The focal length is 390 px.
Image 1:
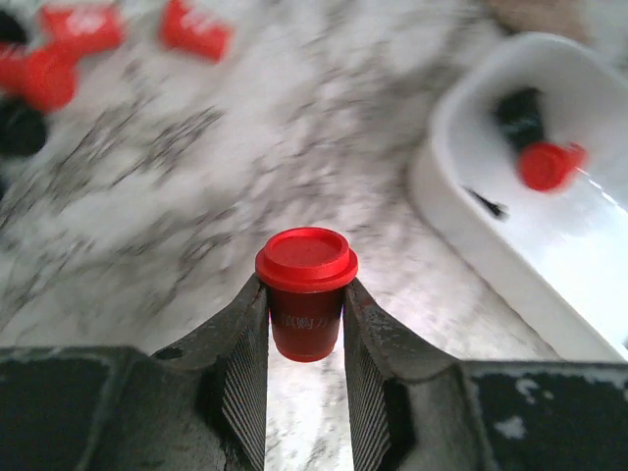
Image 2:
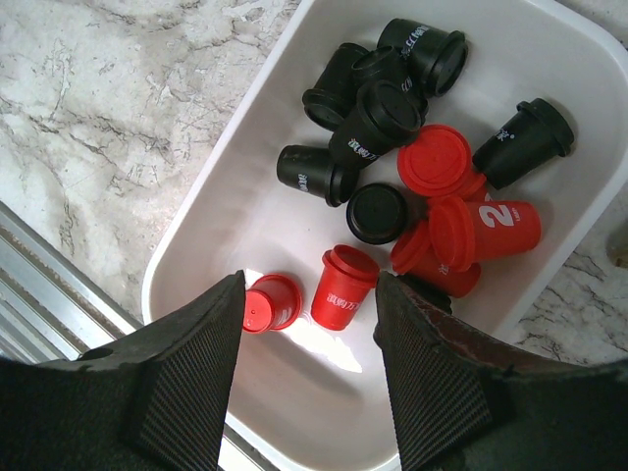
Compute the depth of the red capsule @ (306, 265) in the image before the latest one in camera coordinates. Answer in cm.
Maybe 12.5 centimetres.

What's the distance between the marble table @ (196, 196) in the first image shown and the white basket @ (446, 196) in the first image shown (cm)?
That's roughly 15.6 centimetres.

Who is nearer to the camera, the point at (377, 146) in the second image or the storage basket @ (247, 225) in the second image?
The closer one is the point at (377, 146) in the second image.

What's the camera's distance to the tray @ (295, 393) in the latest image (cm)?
It's 24.2 centimetres away.

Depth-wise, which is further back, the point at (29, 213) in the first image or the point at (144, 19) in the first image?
The point at (144, 19) in the first image, I'd say.

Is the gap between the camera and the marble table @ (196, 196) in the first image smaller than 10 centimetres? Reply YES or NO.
NO

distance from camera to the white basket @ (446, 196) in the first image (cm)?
It's 22.6 centimetres away.

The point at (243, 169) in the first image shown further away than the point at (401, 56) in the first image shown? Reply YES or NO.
NO

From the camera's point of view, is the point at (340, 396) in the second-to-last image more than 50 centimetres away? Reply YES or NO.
NO

